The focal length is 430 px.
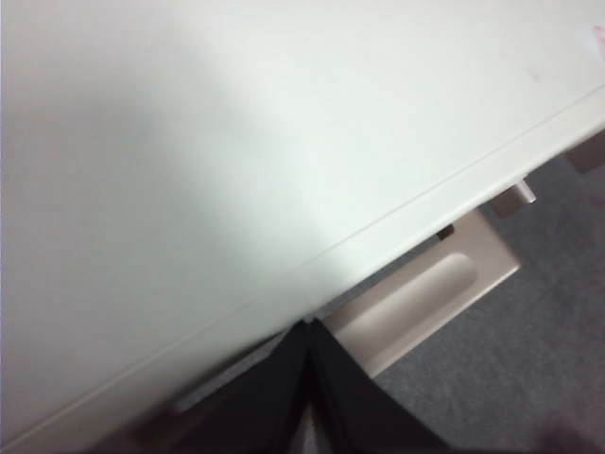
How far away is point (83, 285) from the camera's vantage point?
10.5 cm

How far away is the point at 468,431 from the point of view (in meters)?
0.322

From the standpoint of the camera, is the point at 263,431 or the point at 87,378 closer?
the point at 263,431

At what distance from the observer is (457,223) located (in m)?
0.151

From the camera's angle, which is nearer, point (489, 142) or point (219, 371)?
point (219, 371)

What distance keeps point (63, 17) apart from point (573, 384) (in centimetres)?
40.8

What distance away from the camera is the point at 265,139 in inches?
4.80

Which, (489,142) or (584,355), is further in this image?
(584,355)

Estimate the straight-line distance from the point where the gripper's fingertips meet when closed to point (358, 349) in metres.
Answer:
0.018

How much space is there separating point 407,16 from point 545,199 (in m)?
0.324

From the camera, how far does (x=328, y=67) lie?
0.130 metres

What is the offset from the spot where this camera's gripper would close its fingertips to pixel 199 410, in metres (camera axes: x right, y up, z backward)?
(-0.033, -0.023, -0.001)

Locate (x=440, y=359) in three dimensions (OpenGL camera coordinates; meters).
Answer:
(0.102, -0.103, -0.336)

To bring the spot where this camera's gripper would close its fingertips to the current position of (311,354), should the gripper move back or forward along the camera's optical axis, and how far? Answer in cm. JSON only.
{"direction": "back", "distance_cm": 2.1}

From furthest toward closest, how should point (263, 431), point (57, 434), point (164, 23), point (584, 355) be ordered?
point (584, 355)
point (164, 23)
point (57, 434)
point (263, 431)

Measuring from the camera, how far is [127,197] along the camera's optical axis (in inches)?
4.37

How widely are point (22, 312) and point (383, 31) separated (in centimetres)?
12.8

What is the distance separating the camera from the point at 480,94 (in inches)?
5.59

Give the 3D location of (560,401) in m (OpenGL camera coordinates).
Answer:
(0.199, -0.138, -0.342)

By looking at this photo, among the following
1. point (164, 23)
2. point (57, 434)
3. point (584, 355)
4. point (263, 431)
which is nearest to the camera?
point (263, 431)

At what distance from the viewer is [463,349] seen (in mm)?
342

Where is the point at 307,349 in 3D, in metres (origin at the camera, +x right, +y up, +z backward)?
(-0.001, -0.030, -0.104)

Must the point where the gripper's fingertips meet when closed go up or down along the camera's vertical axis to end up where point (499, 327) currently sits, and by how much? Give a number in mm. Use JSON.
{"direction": "down", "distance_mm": 52}

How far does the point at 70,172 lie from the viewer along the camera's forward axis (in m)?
0.109

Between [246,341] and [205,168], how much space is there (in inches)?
1.87

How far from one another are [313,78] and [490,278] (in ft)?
0.286

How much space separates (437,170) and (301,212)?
0.045 m
